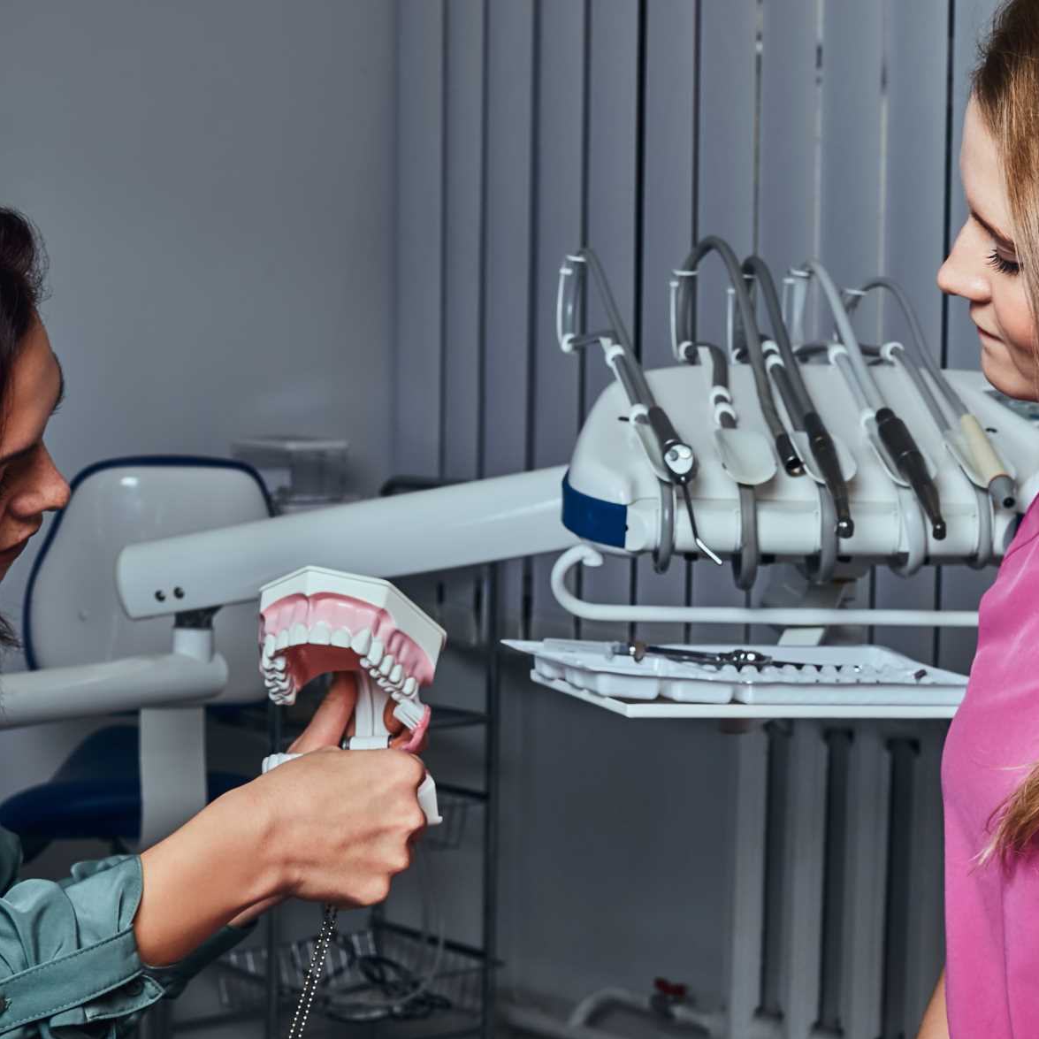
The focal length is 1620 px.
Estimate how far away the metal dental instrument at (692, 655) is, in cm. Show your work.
Opposite edges: (611, 650), (772, 661)
Real size ≈ 16.1 cm
Apparent size = √((772 − 611)² + (661 − 650)²) = 161 px
Distance = focal length × real size / apparent size = 1620 × 16.1 / 161 = 162.0 cm
